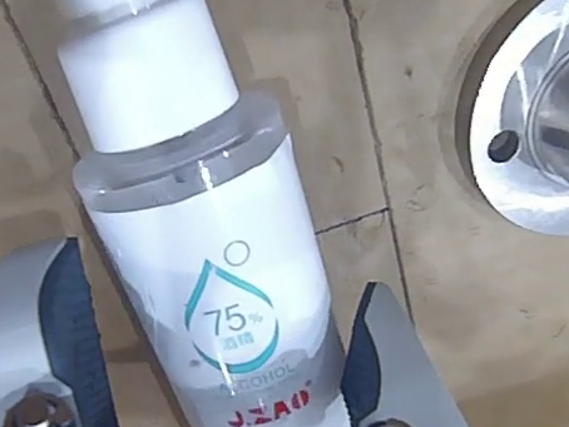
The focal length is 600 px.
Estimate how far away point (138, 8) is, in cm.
9.6
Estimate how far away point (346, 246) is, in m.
0.16
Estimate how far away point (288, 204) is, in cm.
11.0
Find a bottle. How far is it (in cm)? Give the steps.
Pixel: (188, 184)
Opposite edges: (88, 211), (282, 119)
Apparent span = √((282 - 88)² + (211 - 119)²) = 215 px
Physical span ≈ 3.8 cm
Distance from the camera = focal length · physical span / apparent span = 600 · 3.8 / 215 = 10.6 cm
